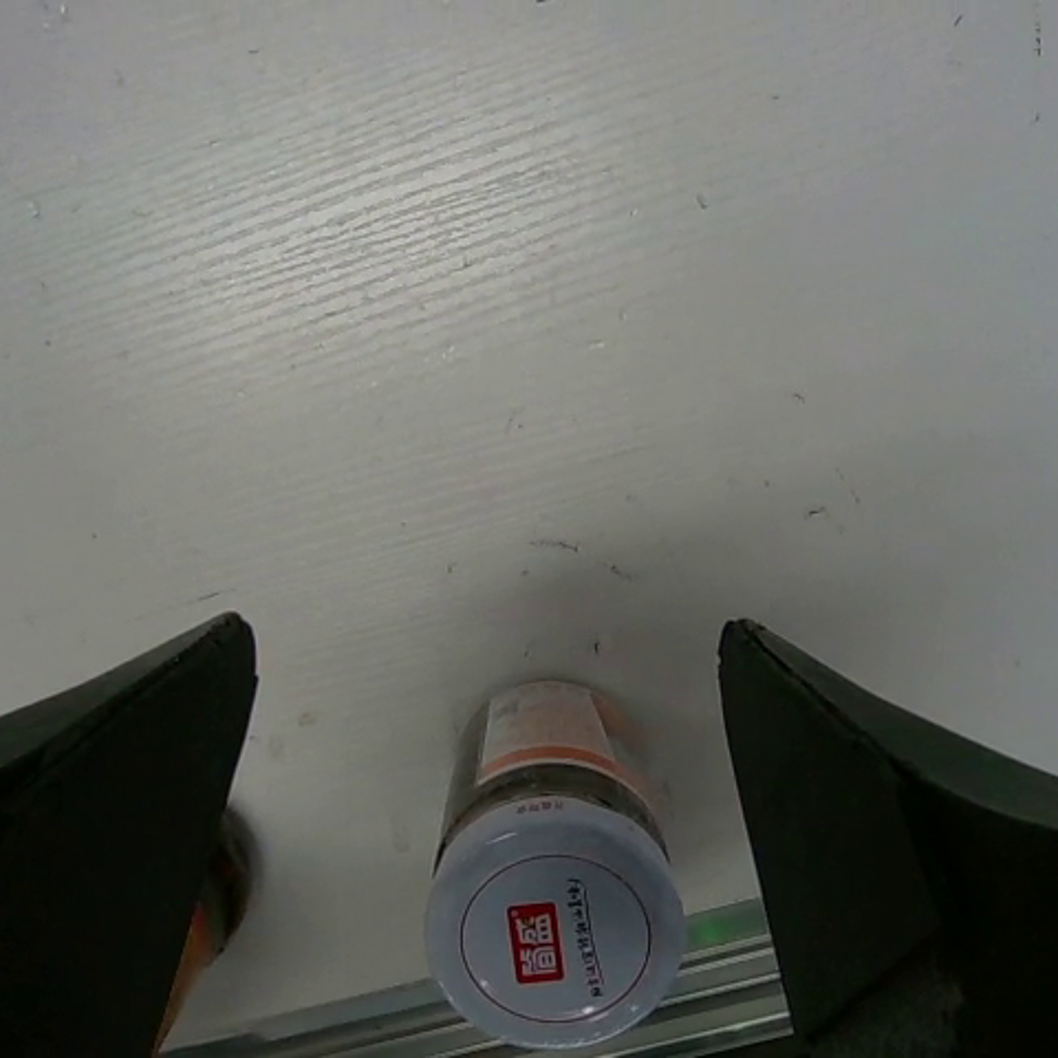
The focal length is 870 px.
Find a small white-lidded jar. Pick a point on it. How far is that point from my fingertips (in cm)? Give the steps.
Where the fingertips would meet: at (486, 638), depth ~ 14.9 cm
Small white-lidded jar: at (554, 920), depth ~ 19.7 cm
Forward = object depth - fingertip depth = 19.7 - 14.9 = 4.8 cm
Right of the fingertips ~ 1.3 cm
Down from the fingertips ~ 7.0 cm
Total distance = sqrt(forward**2 + right**2 + down**2) = sqrt(4.8**2 + 1.3**2 + 7.0**2) = 8.6 cm
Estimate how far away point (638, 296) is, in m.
0.261
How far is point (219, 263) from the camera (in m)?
0.261
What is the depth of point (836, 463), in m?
0.271
